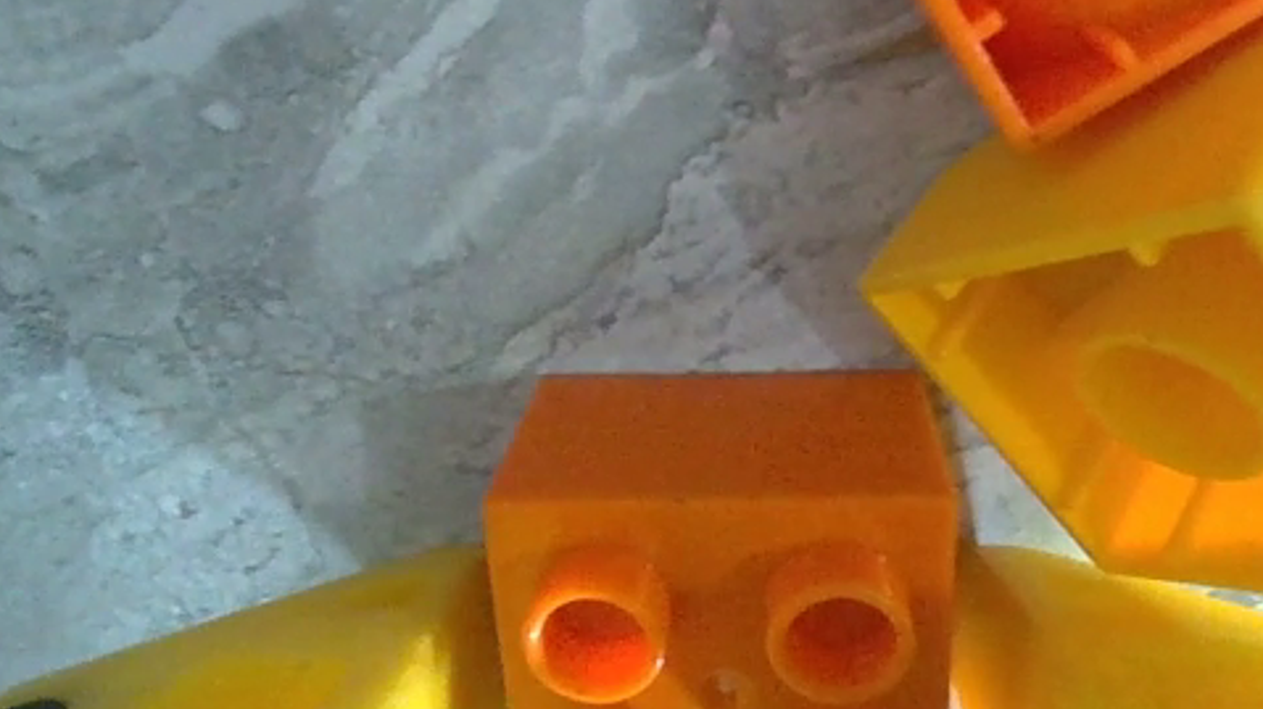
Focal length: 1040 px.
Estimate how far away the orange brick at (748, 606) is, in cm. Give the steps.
True size ≈ 3.2 cm
Edges: (494, 606), (950, 606)
Size in the image = 950 - 494 = 456 px
Depth = focal length * true size / size in the image = 1040 * 3.2 / 456 = 7.3 cm
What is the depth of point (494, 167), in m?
0.082
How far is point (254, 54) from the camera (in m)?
0.080
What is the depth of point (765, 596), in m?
0.070
